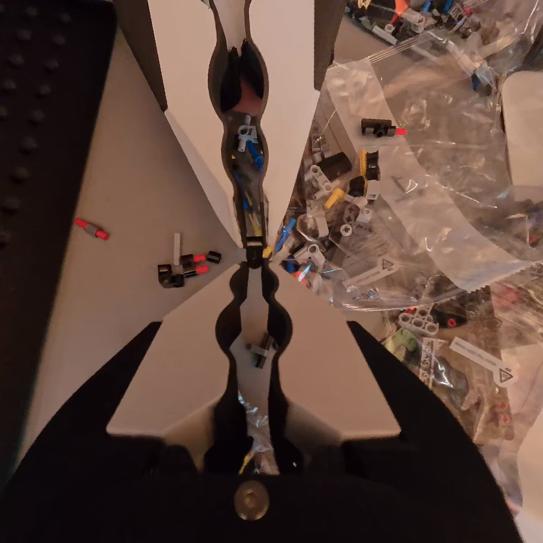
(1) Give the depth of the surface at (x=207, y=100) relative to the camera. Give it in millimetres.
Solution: 125 millimetres
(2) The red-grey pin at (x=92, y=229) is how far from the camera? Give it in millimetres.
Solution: 194 millimetres
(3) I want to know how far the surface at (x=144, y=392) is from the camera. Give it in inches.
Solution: 2.7 inches
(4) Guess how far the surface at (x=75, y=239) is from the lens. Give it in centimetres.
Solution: 19.7 centimetres
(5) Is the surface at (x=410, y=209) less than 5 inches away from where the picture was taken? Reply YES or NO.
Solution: NO
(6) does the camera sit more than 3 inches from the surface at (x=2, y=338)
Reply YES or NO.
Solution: YES
